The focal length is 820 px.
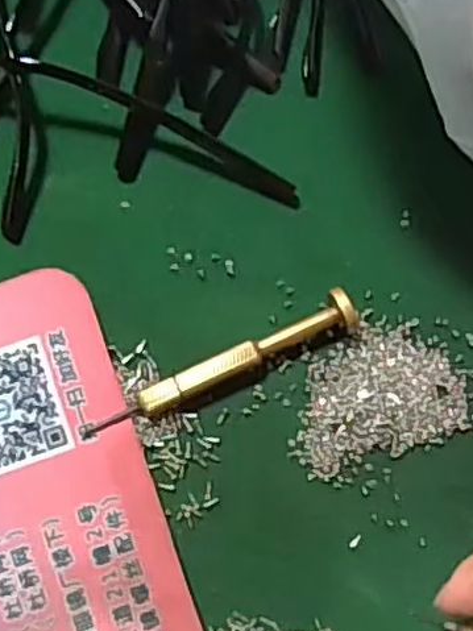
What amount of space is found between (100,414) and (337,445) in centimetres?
7.9

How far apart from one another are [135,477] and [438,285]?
0.120 meters

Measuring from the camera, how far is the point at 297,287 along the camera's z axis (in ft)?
0.911

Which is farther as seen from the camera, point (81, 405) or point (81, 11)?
point (81, 11)

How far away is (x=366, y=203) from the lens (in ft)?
0.927

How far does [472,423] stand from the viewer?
272 millimetres

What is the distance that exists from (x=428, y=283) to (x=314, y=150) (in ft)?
0.198

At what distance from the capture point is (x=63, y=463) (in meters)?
0.263

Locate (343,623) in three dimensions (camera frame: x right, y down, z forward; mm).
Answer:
(35, 101, 262)

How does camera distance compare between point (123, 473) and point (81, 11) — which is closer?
point (123, 473)

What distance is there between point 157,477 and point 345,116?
13.9cm

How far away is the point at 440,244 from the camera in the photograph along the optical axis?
280 millimetres

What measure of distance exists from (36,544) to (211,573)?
5.8 centimetres

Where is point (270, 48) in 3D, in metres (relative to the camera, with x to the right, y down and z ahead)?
(0.012, -0.092, 0.289)

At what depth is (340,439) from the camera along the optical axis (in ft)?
0.882

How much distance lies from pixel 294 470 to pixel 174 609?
0.059 metres

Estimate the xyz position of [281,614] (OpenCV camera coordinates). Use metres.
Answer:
(0.015, 0.098, 0.261)

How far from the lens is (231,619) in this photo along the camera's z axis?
0.852 feet

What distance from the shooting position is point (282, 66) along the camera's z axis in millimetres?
288

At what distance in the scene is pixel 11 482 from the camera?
261 millimetres
